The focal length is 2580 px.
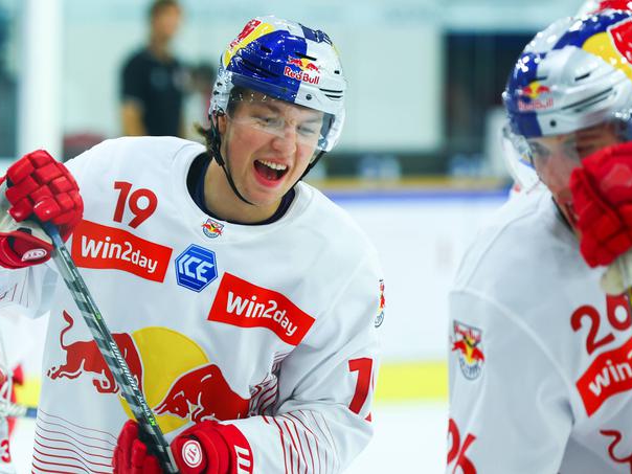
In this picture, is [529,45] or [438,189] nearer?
[529,45]

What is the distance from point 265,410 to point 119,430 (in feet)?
0.89

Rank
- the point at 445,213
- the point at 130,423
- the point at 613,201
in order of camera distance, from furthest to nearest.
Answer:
the point at 445,213 > the point at 130,423 > the point at 613,201

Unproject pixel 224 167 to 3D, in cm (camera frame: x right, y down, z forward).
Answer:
(-15, -12, 431)

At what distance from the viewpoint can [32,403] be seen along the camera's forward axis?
30.9 feet

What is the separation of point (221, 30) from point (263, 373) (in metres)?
12.0

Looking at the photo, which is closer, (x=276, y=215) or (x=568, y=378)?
(x=568, y=378)

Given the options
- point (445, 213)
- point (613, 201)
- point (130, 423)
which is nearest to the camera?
point (613, 201)

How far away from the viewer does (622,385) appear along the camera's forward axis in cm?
351

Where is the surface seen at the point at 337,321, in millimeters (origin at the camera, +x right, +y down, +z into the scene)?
(35, 140, 4254)

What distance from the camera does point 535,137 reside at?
11.4 ft

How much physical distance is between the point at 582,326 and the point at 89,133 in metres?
11.9

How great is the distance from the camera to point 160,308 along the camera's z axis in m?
4.25

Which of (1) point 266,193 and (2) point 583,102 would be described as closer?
(2) point 583,102

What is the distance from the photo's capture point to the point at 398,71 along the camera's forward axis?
17.7 metres

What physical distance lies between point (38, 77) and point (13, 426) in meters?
5.11

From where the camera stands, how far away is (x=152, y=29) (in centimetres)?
1192

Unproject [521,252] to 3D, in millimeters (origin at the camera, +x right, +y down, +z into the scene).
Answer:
(285, 22, 3573)

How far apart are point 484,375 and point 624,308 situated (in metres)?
0.22

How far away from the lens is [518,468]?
3468 millimetres

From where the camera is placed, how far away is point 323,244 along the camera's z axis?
14.1 ft

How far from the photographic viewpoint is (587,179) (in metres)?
3.13

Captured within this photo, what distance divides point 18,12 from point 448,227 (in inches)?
82.5
